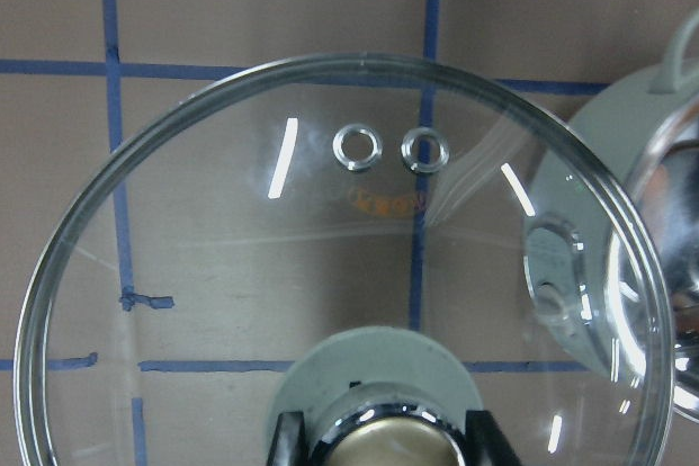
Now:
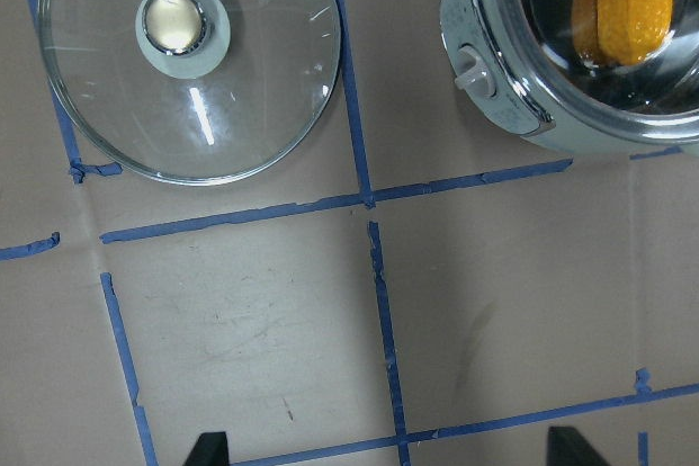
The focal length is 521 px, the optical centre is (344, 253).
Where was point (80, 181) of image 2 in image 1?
[128, 309]
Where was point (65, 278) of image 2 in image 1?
[95, 397]
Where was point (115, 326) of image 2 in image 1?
[136, 450]
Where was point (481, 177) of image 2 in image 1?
[527, 365]
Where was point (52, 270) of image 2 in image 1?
[83, 388]
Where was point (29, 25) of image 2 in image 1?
[107, 151]
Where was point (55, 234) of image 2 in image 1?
[93, 354]
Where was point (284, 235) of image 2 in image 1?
hidden
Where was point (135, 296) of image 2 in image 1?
[163, 425]
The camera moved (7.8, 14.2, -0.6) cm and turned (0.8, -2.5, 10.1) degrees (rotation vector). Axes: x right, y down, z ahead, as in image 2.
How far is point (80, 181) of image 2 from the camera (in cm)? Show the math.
Same point in image 1: (128, 309)
Lens distortion: small
Without the rotation = (128, 309) rotated by (-0.8, 2.5, -10.1) degrees = (167, 350)
Shift in y = 350 - 181 = 169 px
Pixels from centre = 350 - 253 = 97 px
Depth = (focal length * move down - pixels from centre * move ahead) / shift = (521 * 14.2 - 97 * (-0.6)) / 169 = (7398.2 - (-58.2)) / 169 = 7456.4 / 169 = 44.1 cm
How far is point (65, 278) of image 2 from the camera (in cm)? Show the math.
Same point in image 1: (95, 397)
Lens distortion: small
Without the rotation = (95, 397) rotated by (-0.8, 2.5, -10.1) degrees = (150, 441)
Shift in y = 441 - 278 = 163 px
Pixels from centre = 441 - 253 = 188 px
Depth = (focal length * move down - pixels from centre * move ahead) / shift = (521 * 14.2 - 188 * (-0.6)) / 163 = (7398.2 - (-112.8)) / 163 = 7511 / 163 = 46.1 cm
